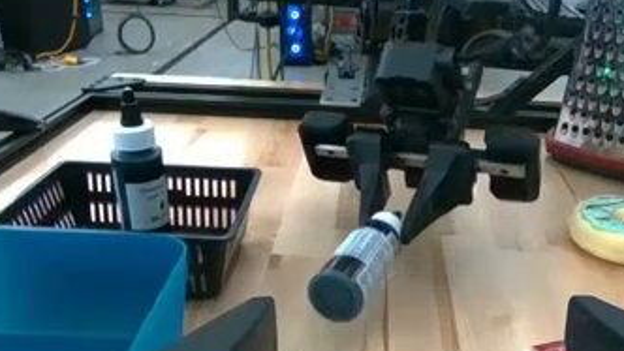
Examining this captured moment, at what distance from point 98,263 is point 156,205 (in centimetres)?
9.6

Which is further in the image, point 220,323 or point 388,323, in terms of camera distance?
point 388,323

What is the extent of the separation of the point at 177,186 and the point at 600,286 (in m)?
0.323

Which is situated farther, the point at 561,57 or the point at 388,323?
the point at 561,57

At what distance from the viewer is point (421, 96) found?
1.465ft

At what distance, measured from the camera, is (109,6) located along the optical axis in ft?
18.539

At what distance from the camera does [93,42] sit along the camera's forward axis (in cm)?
503.7

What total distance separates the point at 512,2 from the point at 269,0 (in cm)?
74.7

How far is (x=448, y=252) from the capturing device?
461 millimetres

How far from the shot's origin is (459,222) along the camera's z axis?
508mm

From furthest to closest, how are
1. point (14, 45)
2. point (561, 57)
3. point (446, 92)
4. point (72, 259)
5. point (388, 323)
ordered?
1. point (14, 45)
2. point (561, 57)
3. point (446, 92)
4. point (388, 323)
5. point (72, 259)

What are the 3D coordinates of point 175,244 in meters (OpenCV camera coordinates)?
(-0.073, 0.038, 0.338)

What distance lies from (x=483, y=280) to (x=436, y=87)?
5.64 inches

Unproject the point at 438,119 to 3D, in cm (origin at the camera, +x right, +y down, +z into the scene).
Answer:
(9.7, -4.3, 46.0)

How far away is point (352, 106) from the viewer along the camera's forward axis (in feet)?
2.471

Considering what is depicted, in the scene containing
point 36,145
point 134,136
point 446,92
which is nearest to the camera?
point 134,136

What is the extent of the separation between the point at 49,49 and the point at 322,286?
4829 mm

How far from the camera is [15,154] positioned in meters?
0.621

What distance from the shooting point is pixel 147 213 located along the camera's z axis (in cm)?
43.9

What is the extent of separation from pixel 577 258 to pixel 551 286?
5.3cm

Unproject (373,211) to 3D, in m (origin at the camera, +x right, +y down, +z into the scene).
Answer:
(0.045, 0.026, 0.437)

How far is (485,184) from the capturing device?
1.899ft

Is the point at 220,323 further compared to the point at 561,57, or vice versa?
the point at 561,57
